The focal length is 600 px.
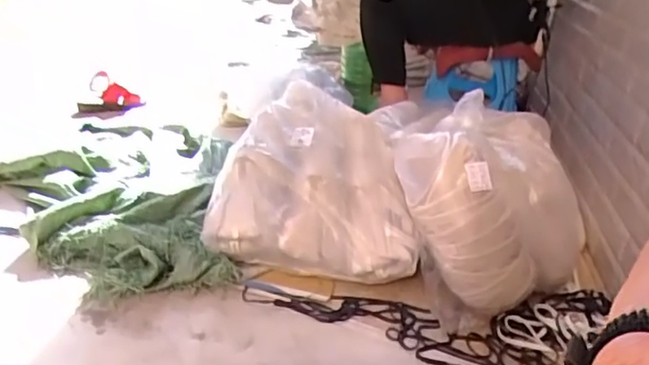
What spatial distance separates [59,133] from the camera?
1800 millimetres

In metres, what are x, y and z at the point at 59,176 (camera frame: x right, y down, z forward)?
(-0.606, -0.014, 1.362)

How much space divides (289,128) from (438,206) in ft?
1.27

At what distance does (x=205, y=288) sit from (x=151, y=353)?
0.595 feet

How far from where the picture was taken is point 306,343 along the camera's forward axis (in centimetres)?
99.3

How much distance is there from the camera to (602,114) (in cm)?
143.1

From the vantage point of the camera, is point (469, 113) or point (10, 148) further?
point (10, 148)

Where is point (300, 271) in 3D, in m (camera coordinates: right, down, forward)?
(-0.046, 0.172, 1.146)

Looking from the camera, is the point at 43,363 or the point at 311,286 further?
the point at 311,286

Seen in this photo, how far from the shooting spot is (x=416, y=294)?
112.7 cm

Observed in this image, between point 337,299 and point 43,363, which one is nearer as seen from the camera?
point 43,363

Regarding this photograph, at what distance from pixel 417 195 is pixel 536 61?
110.5 centimetres

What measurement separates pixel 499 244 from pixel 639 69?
50.2 cm

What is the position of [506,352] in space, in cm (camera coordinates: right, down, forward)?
(30.6, 28.5, 100.1)

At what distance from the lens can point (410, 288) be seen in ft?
3.72

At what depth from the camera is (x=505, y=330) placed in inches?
41.30

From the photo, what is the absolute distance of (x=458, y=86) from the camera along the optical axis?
7.810ft

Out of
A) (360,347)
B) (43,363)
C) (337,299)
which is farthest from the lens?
(337,299)

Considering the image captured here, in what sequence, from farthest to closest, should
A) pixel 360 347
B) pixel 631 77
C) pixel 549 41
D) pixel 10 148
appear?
pixel 549 41, pixel 10 148, pixel 631 77, pixel 360 347

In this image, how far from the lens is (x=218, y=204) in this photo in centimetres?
118.1

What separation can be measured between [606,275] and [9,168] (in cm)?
137.3

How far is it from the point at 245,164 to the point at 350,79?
1.06m

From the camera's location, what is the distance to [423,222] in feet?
3.49
